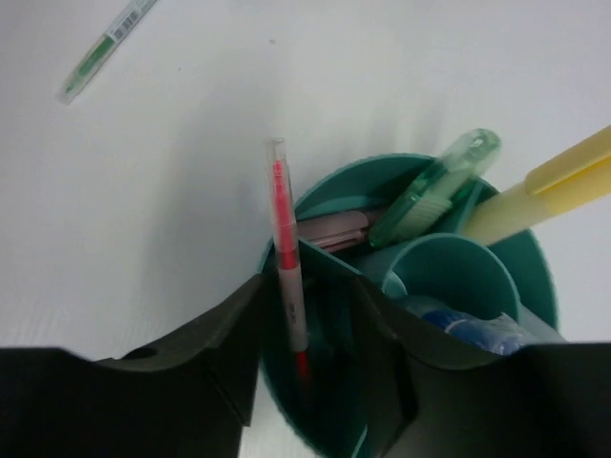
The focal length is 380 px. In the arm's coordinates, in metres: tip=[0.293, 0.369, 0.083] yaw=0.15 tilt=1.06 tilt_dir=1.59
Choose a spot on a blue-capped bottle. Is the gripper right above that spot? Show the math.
Blue-capped bottle: pixel (468, 324)
Going straight down, the gripper lands at: (304, 288)
Error right in the image ≈ 0.060 m
Error up in the image ≈ -0.014 m
Image right, in the arm's axes = (cos(yaw), sin(yaw)) = (cos(0.15), sin(0.15)) = (0.989, 0.149)
Image up, in the arm's axes = (-sin(yaw), cos(yaw)) = (-0.149, 0.989)
Move = error right × image right + error up × image up = 0.060 × (0.989, 0.149) + (-0.014) × (-0.149, 0.989) = (0.061, -0.005) m
Target = tip + move = (0.293, 0.369) + (0.061, -0.005) = (0.354, 0.364) m
Distance to move = √(0.061² + (-0.005)²) = 0.061 m
Lined up (within 0.02 m)? 0.061 ≥ 0.02, so no
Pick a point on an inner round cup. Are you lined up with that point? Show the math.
Inner round cup: pixel (453, 272)
Going straight down, the gripper lands at: (304, 288)
Error right in the image ≈ 0.072 m
Error up in the image ≈ 0.008 m
Image right, in the arm's axes = (cos(yaw), sin(yaw)) = (cos(0.15), sin(0.15)) = (0.989, 0.149)
Image up, in the arm's axes = (-sin(yaw), cos(yaw)) = (-0.149, 0.989)
Move = error right × image right + error up × image up = 0.072 × (0.989, 0.149) + 0.008 × (-0.149, 0.989) = (0.070, 0.019) m
Target = tip + move = (0.293, 0.369) + (0.070, 0.019) = (0.363, 0.388) m
Distance to move = √(0.070² + 0.019²) = 0.073 m
Lined up (within 0.02 m)? 0.073 ≥ 0.02, so no
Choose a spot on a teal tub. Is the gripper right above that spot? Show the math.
Teal tub: pixel (535, 277)
Going straight down, the gripper lands at: (304, 288)
Error right in the image ≈ 0.132 m
Error up in the image ≈ 0.007 m
Image right, in the arm's axes = (cos(yaw), sin(yaw)) = (cos(0.15), sin(0.15)) = (0.989, 0.149)
Image up, in the arm's axes = (-sin(yaw), cos(yaw)) = (-0.149, 0.989)
Move = error right × image right + error up × image up = 0.132 × (0.989, 0.149) + 0.007 × (-0.149, 0.989) = (0.130, 0.027) m
Target = tip + move = (0.293, 0.369) + (0.130, 0.027) = (0.423, 0.396) m
Distance to move = √(0.130² + 0.027²) = 0.133 m
Lined up (within 0.02 m)? 0.133 ≥ 0.02, so no
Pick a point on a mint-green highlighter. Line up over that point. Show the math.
Mint-green highlighter: pixel (434, 186)
Going straight down, the gripper lands at: (304, 288)
Error right in the image ≈ 0.065 m
Error up in the image ≈ 0.049 m
Image right, in the arm's axes = (cos(yaw), sin(yaw)) = (cos(0.15), sin(0.15)) = (0.989, 0.149)
Image up, in the arm's axes = (-sin(yaw), cos(yaw)) = (-0.149, 0.989)
Move = error right × image right + error up × image up = 0.065 × (0.989, 0.149) + 0.049 × (-0.149, 0.989) = (0.057, 0.058) m
Target = tip + move = (0.293, 0.369) + (0.057, 0.058) = (0.350, 0.427) m
Distance to move = √(0.057² + 0.058²) = 0.081 m
Lined up before moving (within 0.02 m)? 0.081 ≥ 0.02, so no
